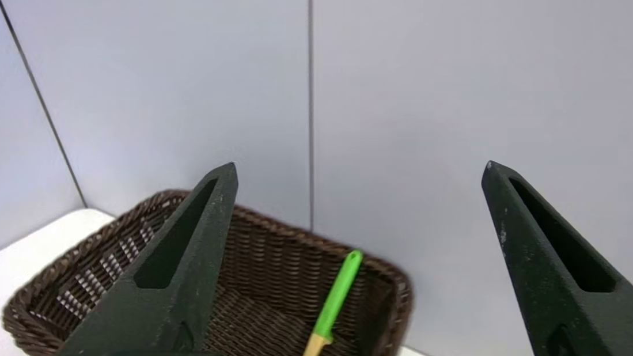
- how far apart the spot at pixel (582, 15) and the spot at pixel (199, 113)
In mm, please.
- 311 mm
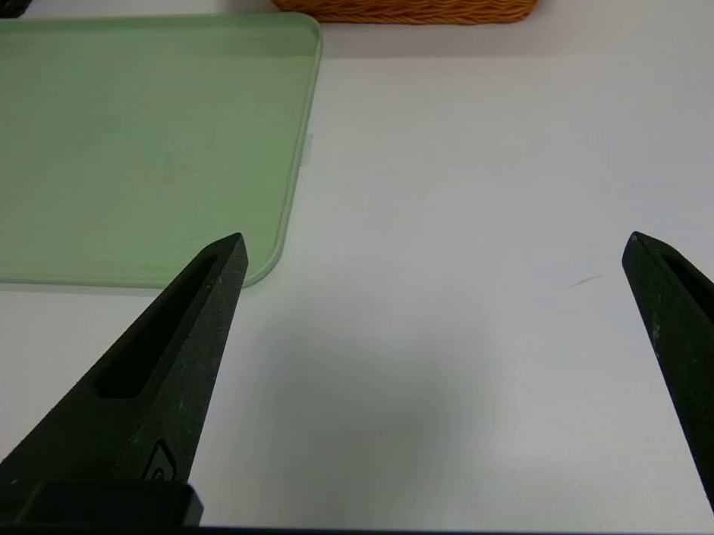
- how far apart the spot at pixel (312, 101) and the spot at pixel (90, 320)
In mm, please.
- 233 mm
